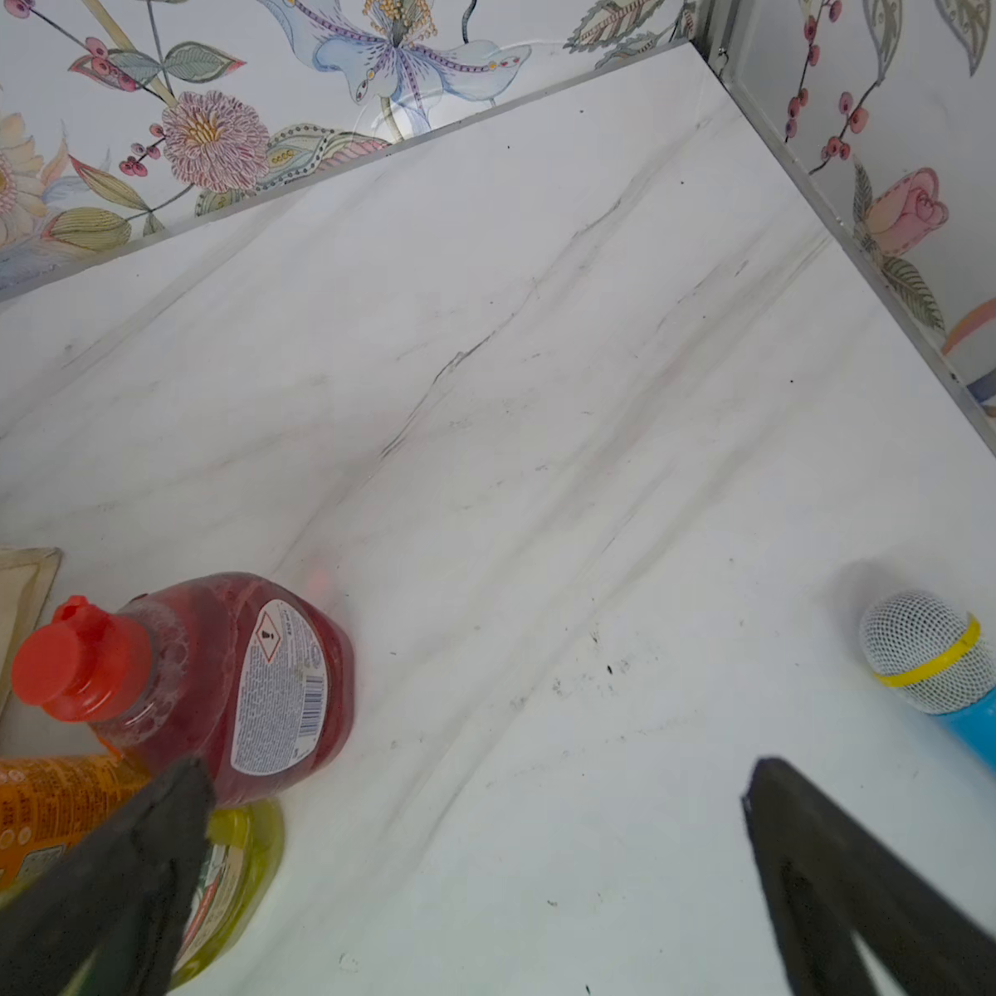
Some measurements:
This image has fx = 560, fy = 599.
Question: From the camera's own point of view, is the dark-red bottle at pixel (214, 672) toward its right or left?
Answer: left

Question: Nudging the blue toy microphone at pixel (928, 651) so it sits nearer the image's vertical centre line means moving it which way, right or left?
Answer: left

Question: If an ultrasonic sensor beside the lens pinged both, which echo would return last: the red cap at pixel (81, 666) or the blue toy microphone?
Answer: the blue toy microphone

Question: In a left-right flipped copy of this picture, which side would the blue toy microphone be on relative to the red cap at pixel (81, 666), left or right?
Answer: left

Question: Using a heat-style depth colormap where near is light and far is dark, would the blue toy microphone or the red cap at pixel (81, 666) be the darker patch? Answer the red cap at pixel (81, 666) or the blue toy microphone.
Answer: the blue toy microphone

